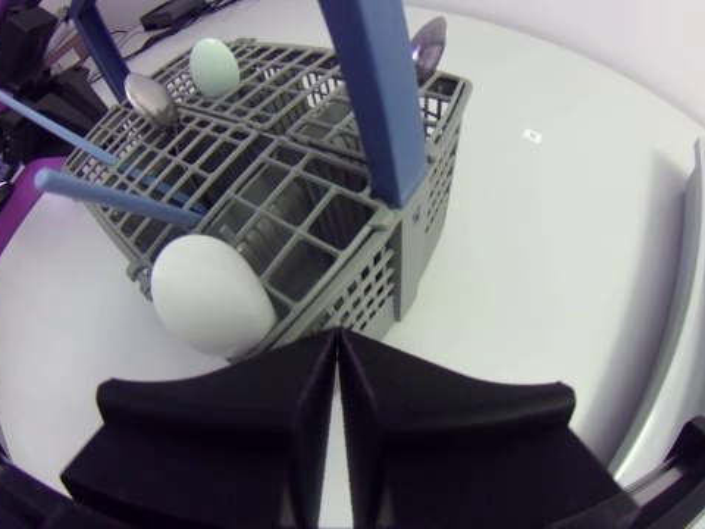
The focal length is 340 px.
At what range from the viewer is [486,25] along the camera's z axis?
0.394 m

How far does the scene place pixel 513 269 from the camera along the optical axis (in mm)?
210

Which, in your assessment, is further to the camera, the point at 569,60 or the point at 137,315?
the point at 569,60

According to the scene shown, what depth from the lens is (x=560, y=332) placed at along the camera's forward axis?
0.604 feet

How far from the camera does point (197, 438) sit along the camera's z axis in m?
0.038

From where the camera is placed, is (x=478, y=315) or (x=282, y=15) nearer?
(x=478, y=315)

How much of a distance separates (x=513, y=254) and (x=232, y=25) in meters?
0.710

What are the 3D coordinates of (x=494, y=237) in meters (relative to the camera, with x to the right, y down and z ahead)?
(0.102, -0.019, 0.224)

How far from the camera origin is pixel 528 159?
25.4 cm

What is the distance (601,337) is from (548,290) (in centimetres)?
5.3

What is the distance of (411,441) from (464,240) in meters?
0.206

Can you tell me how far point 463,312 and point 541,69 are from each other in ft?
1.126

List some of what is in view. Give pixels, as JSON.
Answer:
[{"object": "white spoon bowl", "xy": [207, 294]}, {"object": "pale green spoon", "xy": [213, 66]}, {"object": "metal spoon", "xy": [149, 97]}]

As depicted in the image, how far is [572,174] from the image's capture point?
24.0cm

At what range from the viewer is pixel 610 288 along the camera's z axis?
7.44 inches

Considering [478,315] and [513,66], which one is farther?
[513,66]

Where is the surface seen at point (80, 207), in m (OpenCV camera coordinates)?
(-0.361, -0.070, 0.330)

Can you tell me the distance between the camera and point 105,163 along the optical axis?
5.71 inches
